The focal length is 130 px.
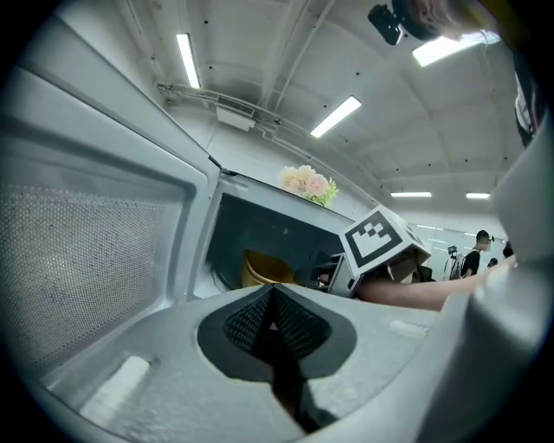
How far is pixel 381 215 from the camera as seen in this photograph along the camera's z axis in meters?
0.13

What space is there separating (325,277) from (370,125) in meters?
3.73

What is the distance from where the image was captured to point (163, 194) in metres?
0.09

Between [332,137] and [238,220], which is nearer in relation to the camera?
[238,220]

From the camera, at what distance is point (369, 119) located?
2.11 metres

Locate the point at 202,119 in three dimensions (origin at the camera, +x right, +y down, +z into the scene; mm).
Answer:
(-2014, -2788, 2809)

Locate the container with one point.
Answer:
[264,271]

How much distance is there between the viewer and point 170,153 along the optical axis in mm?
78

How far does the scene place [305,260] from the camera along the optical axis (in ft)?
1.53

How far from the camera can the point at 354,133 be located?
269.8 cm

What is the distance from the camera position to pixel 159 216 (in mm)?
98

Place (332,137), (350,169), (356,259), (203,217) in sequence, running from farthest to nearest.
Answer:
(350,169)
(332,137)
(203,217)
(356,259)

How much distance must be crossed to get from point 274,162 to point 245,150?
854mm

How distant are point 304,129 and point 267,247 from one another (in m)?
3.19

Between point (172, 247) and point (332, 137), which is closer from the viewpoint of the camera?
point (172, 247)

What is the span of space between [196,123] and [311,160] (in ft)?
11.20

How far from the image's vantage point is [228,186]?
0.593 feet

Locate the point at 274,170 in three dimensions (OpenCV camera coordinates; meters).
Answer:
(-0.026, -1.360, 3.457)
